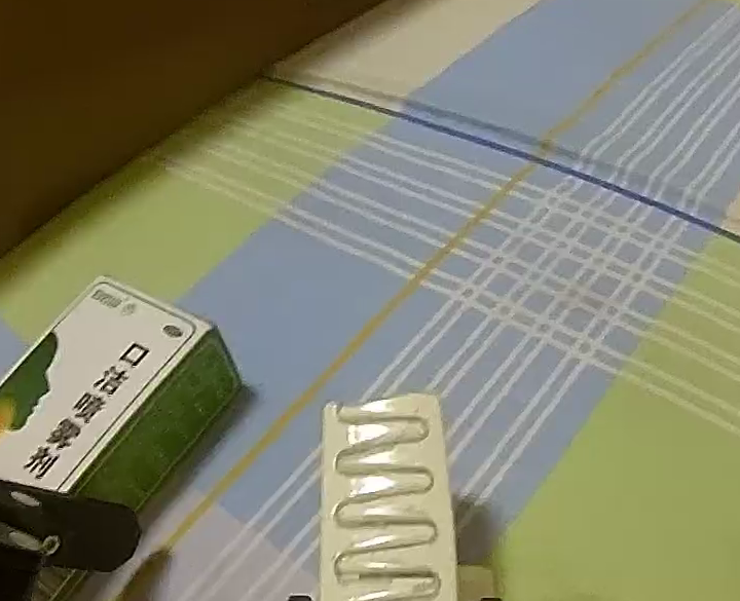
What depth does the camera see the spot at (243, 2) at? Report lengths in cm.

33.2 cm

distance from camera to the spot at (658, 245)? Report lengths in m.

0.243 m

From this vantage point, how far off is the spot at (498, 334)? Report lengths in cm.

22.9 cm

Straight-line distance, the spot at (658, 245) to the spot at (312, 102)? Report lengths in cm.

16.6 cm

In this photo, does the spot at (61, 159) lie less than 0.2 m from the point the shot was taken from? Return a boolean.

false

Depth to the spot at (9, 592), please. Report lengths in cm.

12.5 cm

